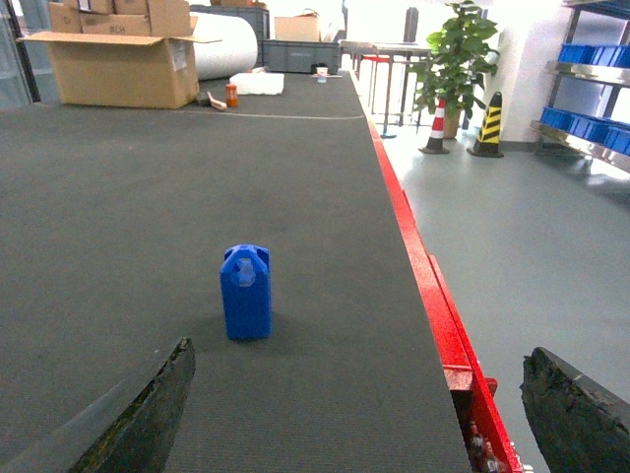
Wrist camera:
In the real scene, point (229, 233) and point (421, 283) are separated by 304 millimeters, point to point.
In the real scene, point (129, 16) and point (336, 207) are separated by 1173 millimeters, point to point.
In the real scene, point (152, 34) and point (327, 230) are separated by 1194 millimeters, point to point.
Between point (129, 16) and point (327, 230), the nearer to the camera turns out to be point (327, 230).
